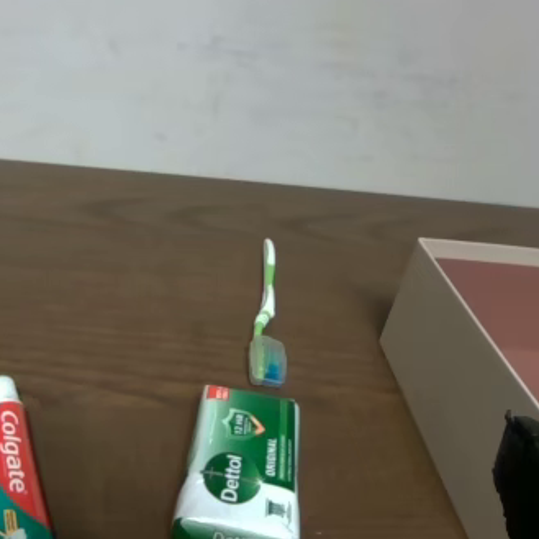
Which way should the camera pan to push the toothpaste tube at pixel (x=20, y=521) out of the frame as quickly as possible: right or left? Right.
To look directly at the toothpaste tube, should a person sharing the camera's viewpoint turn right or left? Left.
